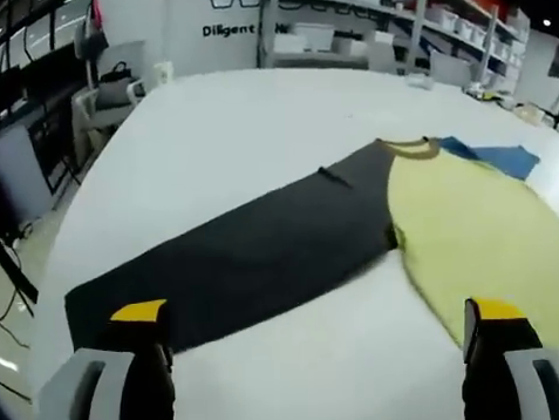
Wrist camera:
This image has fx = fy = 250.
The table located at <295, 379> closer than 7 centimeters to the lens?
no
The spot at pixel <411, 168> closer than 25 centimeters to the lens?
no
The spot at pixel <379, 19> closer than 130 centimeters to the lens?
no
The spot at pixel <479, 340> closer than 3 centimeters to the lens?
no
